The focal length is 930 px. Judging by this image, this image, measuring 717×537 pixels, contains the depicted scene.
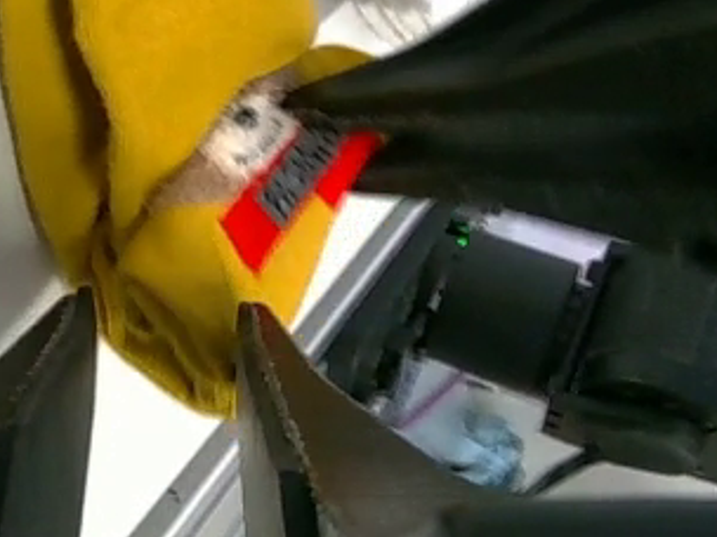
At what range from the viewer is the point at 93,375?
13.6cm

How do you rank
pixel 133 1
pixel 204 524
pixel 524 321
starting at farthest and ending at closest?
pixel 524 321, pixel 204 524, pixel 133 1

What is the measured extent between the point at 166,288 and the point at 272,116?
0.143 feet

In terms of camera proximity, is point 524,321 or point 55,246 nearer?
point 55,246

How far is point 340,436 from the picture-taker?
0.300 feet

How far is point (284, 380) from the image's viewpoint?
0.11m

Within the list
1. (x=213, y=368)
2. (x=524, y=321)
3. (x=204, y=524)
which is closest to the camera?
(x=213, y=368)

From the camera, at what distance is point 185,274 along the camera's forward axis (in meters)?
0.15

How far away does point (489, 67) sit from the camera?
0.17m

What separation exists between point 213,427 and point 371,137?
11.6cm

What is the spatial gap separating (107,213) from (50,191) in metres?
0.01

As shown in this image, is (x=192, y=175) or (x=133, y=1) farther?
(x=192, y=175)

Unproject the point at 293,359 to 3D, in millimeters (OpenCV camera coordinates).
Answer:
(-8, 11, 114)

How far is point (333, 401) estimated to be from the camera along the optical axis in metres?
0.10

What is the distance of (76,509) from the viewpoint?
0.12 meters

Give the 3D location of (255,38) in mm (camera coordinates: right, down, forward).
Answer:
(-18, -41, 164)

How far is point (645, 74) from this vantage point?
0.485 ft

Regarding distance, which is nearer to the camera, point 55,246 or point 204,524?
point 55,246

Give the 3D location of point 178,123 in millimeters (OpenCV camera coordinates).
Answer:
(-30, -24, 149)

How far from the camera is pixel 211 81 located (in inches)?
6.11

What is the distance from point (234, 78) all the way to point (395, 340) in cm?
24.3

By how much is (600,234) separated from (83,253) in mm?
88

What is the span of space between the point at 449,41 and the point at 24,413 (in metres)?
0.12
